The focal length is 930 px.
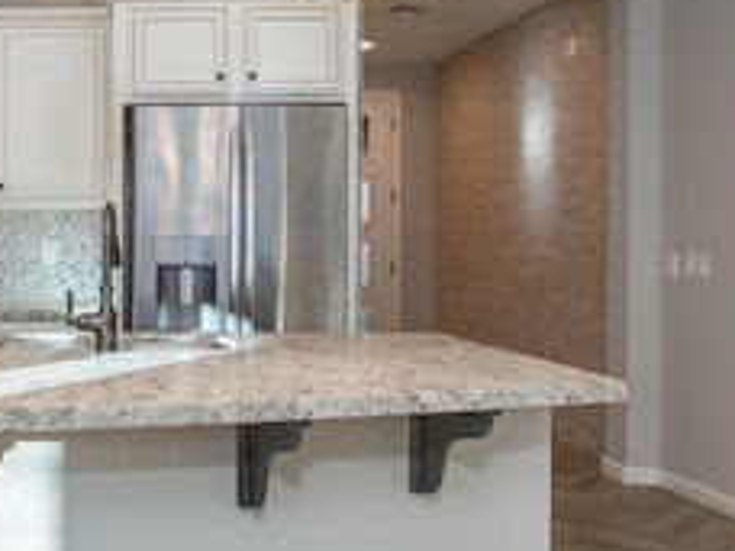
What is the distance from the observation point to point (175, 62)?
12.8 ft

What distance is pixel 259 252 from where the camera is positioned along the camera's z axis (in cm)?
391

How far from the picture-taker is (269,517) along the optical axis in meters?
1.94

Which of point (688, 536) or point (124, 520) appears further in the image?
point (688, 536)

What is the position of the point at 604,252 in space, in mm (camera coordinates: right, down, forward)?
(1122, -121, 5308)

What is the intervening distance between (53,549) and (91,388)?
15.3 inches

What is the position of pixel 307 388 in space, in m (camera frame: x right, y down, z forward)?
(-0.12, 0.20, 1.69)

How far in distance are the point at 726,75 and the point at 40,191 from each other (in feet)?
9.79

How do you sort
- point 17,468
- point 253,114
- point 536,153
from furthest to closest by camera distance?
point 536,153, point 253,114, point 17,468

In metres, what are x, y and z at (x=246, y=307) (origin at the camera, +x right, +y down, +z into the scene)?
(-0.53, 0.14, 3.91)

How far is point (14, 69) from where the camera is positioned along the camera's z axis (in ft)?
12.7

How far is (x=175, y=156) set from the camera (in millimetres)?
3863

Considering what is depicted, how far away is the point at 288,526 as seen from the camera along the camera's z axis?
1.96 meters

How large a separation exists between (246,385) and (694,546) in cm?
285

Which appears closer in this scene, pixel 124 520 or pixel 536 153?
pixel 124 520

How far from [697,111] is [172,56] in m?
2.37

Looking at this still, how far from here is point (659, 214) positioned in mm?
4965

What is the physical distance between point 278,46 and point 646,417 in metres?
2.52

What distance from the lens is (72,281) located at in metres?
4.32

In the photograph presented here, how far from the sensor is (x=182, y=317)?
12.7 feet

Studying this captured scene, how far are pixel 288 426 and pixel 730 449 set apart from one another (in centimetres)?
320

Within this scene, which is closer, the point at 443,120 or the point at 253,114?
the point at 253,114

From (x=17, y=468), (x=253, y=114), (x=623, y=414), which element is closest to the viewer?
(x=17, y=468)
